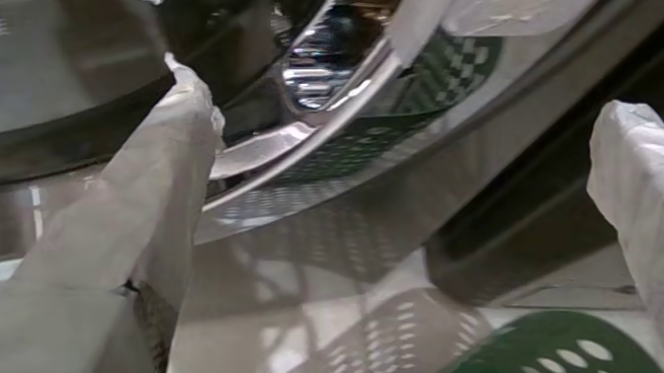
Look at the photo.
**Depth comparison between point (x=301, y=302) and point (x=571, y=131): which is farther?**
Point (x=301, y=302)

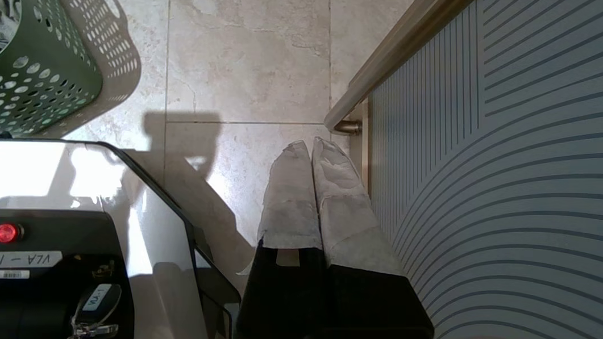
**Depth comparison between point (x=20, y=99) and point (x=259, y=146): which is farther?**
Point (x=259, y=146)

